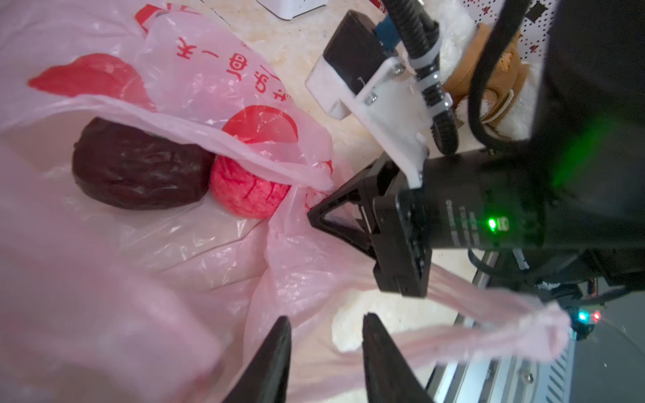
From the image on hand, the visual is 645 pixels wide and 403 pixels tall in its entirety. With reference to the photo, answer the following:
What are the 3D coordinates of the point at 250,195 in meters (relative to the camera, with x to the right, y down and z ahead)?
(-0.055, -0.002, 0.172)

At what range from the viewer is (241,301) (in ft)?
0.584

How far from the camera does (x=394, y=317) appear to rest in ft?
0.722

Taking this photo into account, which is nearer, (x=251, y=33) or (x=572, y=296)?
(x=572, y=296)

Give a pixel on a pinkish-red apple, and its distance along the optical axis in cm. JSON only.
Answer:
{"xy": [247, 195], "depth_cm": 17.1}

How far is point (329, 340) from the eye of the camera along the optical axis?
0.190m

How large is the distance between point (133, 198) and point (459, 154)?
20.9 cm

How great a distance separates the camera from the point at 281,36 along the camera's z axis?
36.1 cm

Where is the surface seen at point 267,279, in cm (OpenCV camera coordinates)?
(-4.5, 5.9, 17.8)

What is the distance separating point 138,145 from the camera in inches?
5.62

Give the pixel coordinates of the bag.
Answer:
(195,80)

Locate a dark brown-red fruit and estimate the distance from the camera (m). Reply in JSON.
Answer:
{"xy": [139, 171], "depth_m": 0.144}

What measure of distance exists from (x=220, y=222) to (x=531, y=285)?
1.187ft

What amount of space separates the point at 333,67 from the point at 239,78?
86 millimetres

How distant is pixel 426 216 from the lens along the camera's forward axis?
0.135 metres

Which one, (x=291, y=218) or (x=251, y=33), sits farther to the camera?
(x=251, y=33)

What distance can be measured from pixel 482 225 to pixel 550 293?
0.254 meters

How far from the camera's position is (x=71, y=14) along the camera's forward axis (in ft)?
0.395

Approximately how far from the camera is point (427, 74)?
109mm

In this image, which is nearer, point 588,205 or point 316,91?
point 588,205

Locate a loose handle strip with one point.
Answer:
[489,314]
